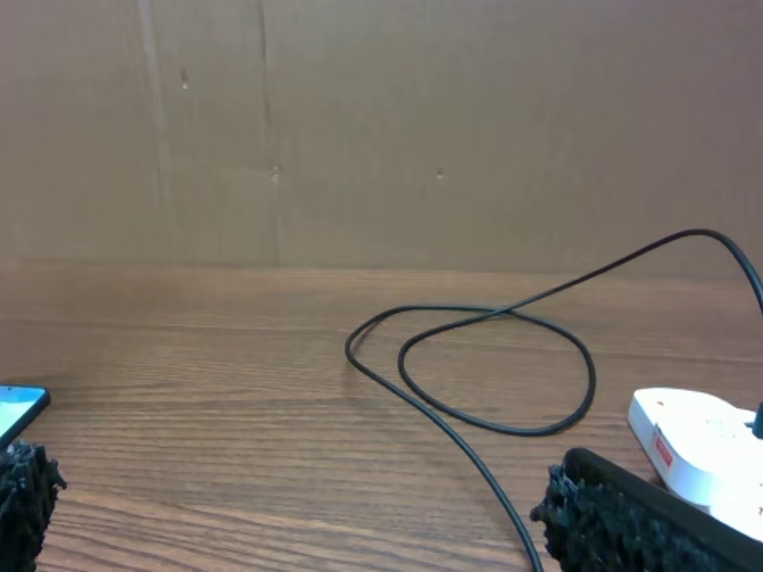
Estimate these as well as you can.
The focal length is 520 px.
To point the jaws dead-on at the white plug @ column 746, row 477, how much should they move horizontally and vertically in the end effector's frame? right 22.0 centimeters / down 12.5 centimeters
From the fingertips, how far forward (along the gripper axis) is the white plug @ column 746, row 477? approximately 12.4 centimeters
